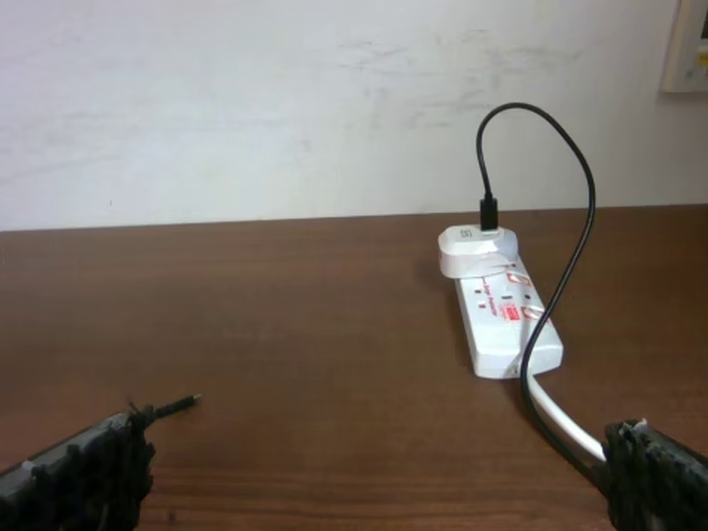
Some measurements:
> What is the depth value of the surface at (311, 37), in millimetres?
about 530 mm
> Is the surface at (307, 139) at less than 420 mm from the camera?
no
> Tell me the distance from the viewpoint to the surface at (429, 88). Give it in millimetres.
about 548 mm
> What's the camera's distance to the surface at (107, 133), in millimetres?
about 598 mm
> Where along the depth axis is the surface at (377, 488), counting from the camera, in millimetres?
about 280 mm
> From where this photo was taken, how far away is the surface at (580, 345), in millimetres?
about 374 mm
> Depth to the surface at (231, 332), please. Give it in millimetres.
about 429 mm
